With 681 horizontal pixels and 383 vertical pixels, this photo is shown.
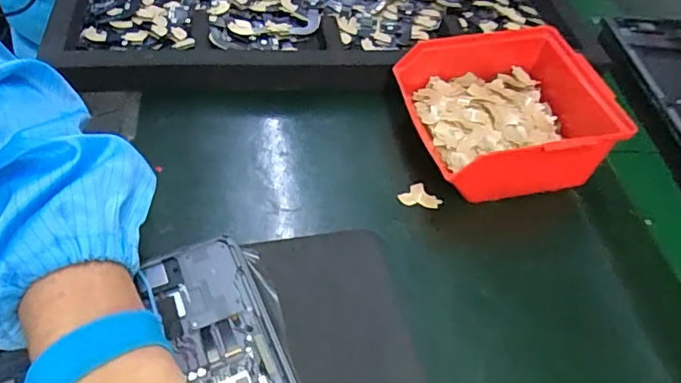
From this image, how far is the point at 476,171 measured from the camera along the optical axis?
0.364 meters

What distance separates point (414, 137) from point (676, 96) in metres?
0.253

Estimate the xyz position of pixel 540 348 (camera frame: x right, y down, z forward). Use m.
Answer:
(0.123, 0.097, 0.347)

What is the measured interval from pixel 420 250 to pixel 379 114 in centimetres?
11.5

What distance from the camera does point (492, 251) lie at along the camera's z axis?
39.0 cm

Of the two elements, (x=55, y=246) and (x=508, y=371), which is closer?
(x=55, y=246)

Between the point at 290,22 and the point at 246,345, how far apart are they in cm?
31.2

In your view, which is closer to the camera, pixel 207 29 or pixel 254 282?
pixel 254 282

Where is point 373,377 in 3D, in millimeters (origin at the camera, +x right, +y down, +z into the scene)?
(17, 102, 300)

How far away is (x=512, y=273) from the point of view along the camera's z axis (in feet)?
1.246

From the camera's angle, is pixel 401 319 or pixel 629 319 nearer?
pixel 401 319

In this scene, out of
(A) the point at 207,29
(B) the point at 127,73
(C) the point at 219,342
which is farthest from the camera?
(A) the point at 207,29

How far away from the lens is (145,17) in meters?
0.452

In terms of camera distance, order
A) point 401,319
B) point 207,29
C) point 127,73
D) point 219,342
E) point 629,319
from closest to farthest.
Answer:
point 219,342 → point 401,319 → point 629,319 → point 127,73 → point 207,29

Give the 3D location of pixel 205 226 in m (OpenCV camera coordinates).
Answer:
(-0.095, 0.024, 0.360)

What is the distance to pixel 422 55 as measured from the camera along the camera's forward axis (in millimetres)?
420

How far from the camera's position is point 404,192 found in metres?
0.401

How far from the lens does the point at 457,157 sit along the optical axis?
1.327 feet

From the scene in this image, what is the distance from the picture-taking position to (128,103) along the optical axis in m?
0.421

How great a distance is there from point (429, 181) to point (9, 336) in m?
0.288

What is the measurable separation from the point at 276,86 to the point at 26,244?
0.816 feet

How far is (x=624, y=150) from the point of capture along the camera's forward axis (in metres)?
0.474

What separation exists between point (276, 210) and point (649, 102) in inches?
13.22
